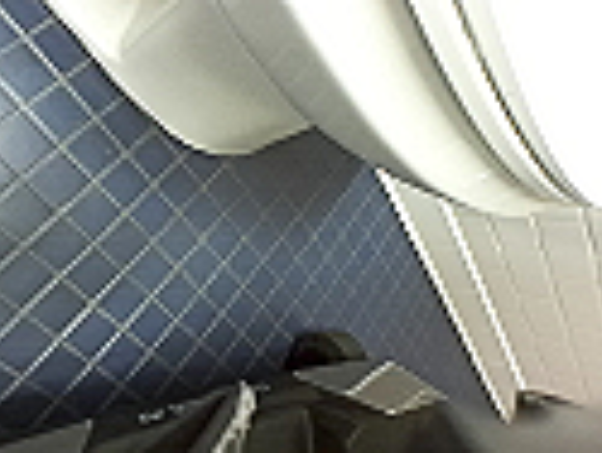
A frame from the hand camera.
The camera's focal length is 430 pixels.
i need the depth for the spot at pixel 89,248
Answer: Close to 20.6 inches.
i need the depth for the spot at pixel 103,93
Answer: Close to 21.2 inches.
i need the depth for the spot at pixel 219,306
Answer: Close to 25.4 inches.
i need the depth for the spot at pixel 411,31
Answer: Close to 8.3 inches.
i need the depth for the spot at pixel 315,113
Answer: Close to 11.2 inches.
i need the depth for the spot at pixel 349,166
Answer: Close to 33.0 inches.
